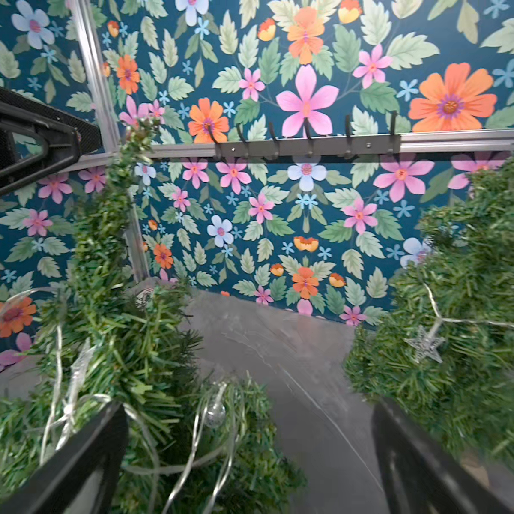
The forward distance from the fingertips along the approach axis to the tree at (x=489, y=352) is 111 millimeters.
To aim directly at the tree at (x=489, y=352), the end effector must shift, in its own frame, down.
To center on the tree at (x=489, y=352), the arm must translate right.
